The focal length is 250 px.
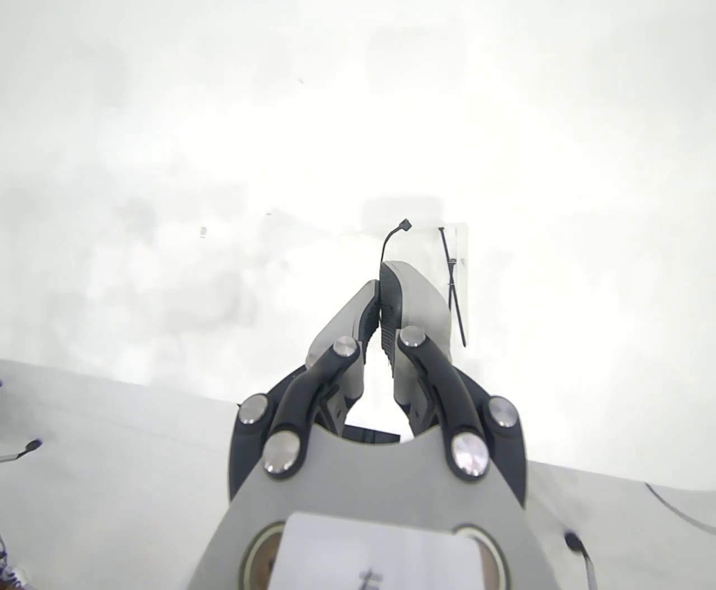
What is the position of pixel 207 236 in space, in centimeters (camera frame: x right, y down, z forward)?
(-17.7, -4.0, 25.5)

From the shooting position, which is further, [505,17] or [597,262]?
[597,262]

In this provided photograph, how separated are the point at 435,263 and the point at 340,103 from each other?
0.15 meters

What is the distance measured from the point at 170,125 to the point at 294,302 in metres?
0.20

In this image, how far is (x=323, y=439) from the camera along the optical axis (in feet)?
0.20

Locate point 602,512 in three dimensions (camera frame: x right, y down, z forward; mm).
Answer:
(935, 992, 1038)

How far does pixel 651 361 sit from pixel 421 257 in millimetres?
205

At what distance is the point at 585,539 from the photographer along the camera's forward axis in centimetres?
109.6

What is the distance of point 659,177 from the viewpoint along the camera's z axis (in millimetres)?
170

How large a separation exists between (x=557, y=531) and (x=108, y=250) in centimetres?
181.7

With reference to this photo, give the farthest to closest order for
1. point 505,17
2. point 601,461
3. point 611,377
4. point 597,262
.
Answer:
1. point 601,461
2. point 611,377
3. point 597,262
4. point 505,17

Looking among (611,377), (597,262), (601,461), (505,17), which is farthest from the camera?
(601,461)

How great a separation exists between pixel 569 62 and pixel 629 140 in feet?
0.21

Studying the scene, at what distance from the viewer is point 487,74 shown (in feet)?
0.57

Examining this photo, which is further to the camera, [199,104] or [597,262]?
[199,104]

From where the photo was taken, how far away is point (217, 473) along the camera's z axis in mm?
1394

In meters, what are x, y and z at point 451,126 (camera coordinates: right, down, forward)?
(0.054, -0.112, 0.186)

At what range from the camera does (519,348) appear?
224mm

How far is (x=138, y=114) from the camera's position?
232 mm

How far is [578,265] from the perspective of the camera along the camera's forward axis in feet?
0.64

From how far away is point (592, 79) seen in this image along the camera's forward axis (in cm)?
16.3

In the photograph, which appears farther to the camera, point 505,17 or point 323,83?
point 323,83

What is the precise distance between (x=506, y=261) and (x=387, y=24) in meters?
0.20
